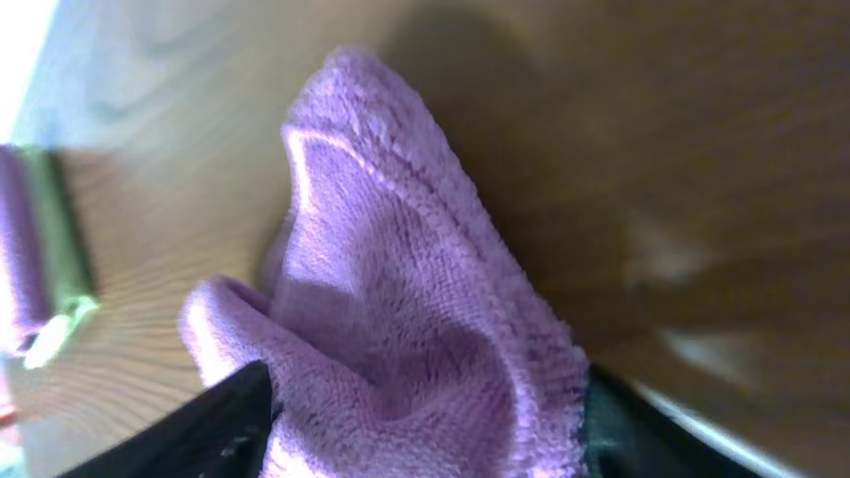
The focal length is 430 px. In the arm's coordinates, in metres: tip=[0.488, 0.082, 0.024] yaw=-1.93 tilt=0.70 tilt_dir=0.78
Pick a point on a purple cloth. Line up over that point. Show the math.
Purple cloth: at (24, 306)
Spot straight below the gripper: (462, 367)
Gap right in the image ≈ -0.363 m
Gap up in the image ≈ -0.051 m (measured in the arm's xy plane; from this camera angle, the point appears above the landing spot)
Image right, in the arm's axes = (cos(yaw), sin(yaw)) = (cos(-1.93), sin(-1.93)) = (-0.352, -0.936)
Image up, in the arm's axes = (-sin(yaw), cos(yaw)) = (0.936, -0.352)
Move = gap right × image right + gap up × image up = -0.363 × (-0.352, -0.936) + (-0.051) × (0.936, -0.352) = (0.080, 0.358) m
New position = tip + move = (0.488, 0.082) + (0.080, 0.358) = (0.568, 0.440) m
Distance to move = √(0.080² + 0.358²) = 0.367 m
Lined up before the move (within 0.02 m)? 0.367 ≥ 0.02, so no
